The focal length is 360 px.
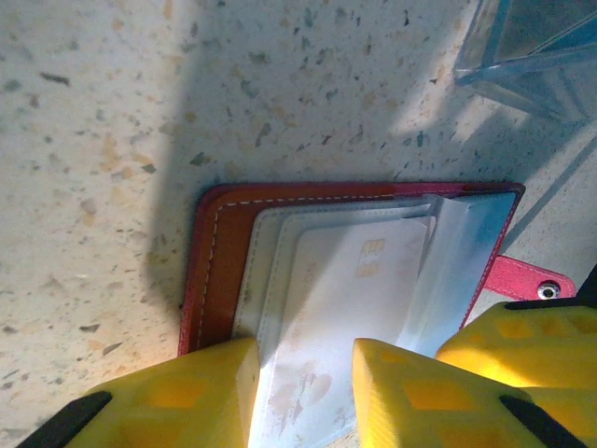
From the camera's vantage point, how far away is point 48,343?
64 mm

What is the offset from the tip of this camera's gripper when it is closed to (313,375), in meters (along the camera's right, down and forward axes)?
(0.004, 0.013, 0.020)

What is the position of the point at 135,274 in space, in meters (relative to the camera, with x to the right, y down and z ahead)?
(-0.031, 0.010, 0.068)

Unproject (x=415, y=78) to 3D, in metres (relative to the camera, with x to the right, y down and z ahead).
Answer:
(0.030, -0.037, 0.092)

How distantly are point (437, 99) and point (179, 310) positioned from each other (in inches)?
3.43

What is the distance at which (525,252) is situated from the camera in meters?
0.24

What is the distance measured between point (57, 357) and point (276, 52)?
0.225 ft

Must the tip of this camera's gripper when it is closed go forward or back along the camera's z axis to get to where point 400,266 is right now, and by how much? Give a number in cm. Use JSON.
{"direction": "forward", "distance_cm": 2.5}

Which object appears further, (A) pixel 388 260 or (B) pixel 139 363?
(A) pixel 388 260

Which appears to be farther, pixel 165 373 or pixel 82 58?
pixel 165 373

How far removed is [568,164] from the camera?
209 millimetres

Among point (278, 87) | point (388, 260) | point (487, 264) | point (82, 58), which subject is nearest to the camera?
point (82, 58)

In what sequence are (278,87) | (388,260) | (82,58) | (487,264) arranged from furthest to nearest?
1. (487,264)
2. (388,260)
3. (278,87)
4. (82,58)

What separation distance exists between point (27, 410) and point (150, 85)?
0.06m

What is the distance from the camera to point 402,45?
0.08 metres

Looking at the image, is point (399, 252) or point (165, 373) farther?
point (399, 252)

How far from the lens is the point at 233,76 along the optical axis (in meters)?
0.06

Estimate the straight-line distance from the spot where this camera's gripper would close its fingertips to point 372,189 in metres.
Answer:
0.05

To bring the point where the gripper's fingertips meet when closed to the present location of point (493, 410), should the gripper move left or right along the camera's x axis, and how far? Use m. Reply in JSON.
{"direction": "right", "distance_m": 0.030}

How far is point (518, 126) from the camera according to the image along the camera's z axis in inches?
5.63

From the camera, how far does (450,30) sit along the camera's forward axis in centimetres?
9.1

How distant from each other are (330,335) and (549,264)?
0.29m

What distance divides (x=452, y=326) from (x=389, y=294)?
2.90 inches

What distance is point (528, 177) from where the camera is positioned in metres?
0.18

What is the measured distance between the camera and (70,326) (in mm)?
65

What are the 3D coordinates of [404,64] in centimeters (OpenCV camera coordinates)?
(2.5, -3.8, 8.7)
